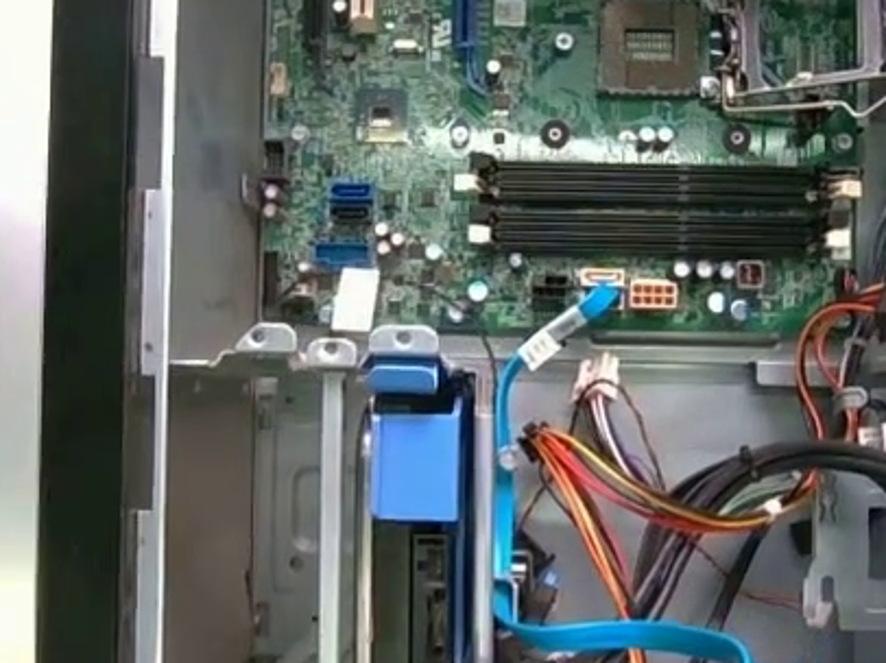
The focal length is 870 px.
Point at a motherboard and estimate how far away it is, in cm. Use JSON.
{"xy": [570, 64], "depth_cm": 35.8}
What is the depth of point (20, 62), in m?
0.377
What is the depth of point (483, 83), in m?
0.357
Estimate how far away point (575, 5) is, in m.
0.358
